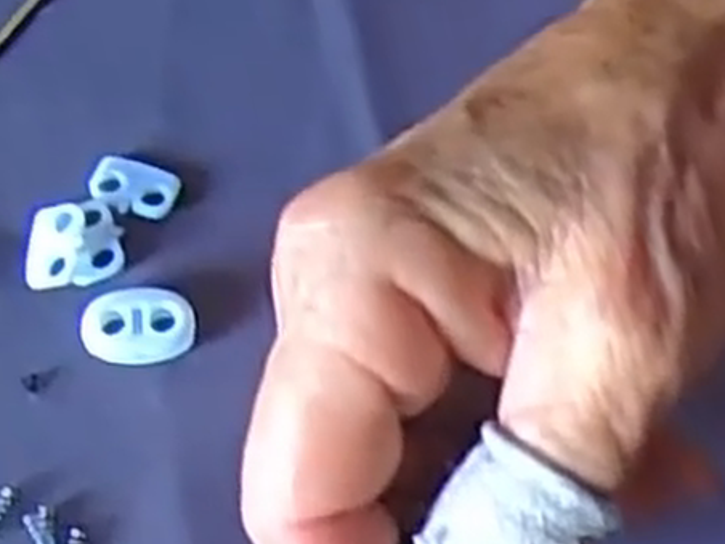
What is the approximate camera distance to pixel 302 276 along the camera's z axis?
0.591ft

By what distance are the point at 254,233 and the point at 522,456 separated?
0.111m

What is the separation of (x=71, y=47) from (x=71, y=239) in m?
0.050

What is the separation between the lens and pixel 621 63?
0.189 m

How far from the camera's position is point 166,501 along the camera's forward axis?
0.246 m

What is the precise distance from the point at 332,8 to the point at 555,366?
0.147 metres

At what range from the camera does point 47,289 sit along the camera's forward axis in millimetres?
260

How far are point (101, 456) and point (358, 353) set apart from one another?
9.2 cm

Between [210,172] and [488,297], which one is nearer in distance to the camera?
[488,297]

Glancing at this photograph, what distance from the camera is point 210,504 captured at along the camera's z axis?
0.813 feet

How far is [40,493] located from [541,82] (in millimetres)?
127

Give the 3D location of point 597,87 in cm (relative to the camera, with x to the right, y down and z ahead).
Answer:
(3.4, -2.7, 18.7)

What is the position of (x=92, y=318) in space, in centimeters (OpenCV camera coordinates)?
(-5.5, 0.9, 25.6)

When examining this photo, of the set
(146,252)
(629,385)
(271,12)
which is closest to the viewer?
(629,385)

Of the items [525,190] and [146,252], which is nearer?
[525,190]

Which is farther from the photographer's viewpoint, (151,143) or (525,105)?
(151,143)

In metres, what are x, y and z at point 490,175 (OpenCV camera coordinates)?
(0.018, -0.014, 0.181)

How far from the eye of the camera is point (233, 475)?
9.87 inches

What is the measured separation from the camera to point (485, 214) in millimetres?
179

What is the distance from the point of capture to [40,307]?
0.259 meters

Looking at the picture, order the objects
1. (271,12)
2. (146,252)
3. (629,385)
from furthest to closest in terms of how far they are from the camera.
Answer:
(271,12), (146,252), (629,385)

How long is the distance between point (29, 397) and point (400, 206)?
0.110 meters

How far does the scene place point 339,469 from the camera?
18.0 cm
